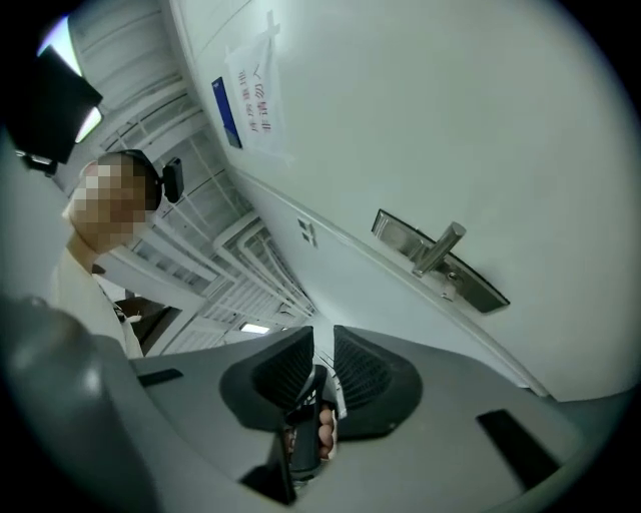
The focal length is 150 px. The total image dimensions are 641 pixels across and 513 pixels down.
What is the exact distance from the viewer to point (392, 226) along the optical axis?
32.0 centimetres

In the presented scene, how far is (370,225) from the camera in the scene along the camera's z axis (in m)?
0.397

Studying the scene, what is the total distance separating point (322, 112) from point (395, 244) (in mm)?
330

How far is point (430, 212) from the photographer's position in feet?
0.794

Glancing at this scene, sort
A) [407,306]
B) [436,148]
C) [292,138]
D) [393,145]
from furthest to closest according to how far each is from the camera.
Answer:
[407,306] > [292,138] > [393,145] > [436,148]

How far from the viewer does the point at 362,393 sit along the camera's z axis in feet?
0.239

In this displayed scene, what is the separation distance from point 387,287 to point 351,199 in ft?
1.339

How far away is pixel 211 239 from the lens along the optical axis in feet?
4.356

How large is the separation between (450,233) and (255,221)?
5.160 feet

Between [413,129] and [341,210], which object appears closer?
[413,129]

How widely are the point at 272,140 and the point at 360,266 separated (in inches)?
22.36

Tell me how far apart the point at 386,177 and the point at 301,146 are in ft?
0.771

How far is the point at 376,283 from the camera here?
0.642 metres

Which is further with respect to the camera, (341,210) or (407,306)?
(407,306)

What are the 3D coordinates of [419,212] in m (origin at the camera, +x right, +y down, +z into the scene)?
(0.186, -0.081, 0.260)

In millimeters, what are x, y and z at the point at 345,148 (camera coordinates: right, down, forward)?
(46, -218, 274)

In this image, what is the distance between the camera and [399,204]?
0.922ft

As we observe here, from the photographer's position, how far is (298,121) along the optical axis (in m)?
0.285

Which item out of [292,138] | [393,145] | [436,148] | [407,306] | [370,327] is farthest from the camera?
[370,327]

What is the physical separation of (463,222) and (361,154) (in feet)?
0.741

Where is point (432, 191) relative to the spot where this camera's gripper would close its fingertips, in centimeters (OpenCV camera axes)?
(19.3, -16.0, 10.8)

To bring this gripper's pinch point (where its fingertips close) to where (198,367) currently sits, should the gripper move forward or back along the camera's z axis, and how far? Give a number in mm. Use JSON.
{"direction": "back", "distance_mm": 60}

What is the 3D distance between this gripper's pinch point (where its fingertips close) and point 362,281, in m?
0.656

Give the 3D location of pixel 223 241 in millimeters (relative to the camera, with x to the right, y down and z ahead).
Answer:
(-955, -122, 1316)

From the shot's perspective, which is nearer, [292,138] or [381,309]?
[292,138]

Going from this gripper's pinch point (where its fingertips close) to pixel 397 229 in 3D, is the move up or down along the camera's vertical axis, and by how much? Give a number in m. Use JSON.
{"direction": "up", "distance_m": 0.108}

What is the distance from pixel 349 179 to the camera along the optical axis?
32.8 centimetres
